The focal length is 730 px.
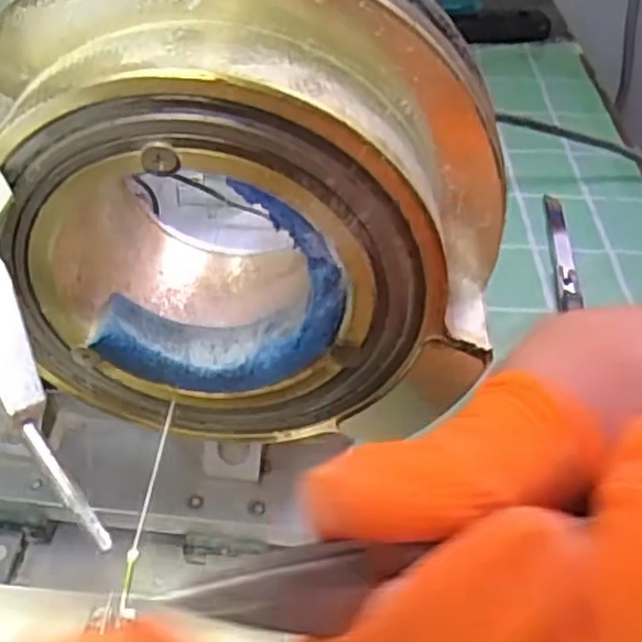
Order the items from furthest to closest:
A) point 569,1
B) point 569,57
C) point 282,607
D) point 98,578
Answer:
point 569,1, point 569,57, point 98,578, point 282,607

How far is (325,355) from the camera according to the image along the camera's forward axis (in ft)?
0.51

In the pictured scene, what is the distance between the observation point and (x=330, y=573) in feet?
0.35

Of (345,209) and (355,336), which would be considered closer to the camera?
(345,209)

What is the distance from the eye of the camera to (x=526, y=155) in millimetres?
448

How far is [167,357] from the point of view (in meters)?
0.16

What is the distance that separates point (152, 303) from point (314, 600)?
0.10 metres

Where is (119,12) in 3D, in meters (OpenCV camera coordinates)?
(-0.036, -0.055, 0.124)

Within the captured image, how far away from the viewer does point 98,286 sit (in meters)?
0.17

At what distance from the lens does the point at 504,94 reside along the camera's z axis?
1.720 ft

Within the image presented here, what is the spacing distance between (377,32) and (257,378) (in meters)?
0.08

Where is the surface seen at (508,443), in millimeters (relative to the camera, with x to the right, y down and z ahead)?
(29, 19, 120)

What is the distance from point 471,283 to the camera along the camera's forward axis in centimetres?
16.4

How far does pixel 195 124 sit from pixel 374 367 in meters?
0.07

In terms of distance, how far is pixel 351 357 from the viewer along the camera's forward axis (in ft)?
0.51

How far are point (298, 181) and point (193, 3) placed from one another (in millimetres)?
37

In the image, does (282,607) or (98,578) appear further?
(98,578)

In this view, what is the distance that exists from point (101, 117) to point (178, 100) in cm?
1.4

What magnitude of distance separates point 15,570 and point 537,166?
1.170 feet

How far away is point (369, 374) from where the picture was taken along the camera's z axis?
15.8cm

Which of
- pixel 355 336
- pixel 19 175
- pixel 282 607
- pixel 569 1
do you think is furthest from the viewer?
pixel 569 1

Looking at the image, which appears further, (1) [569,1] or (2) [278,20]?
(1) [569,1]

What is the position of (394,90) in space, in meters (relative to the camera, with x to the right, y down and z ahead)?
(0.013, -0.042, 0.133)
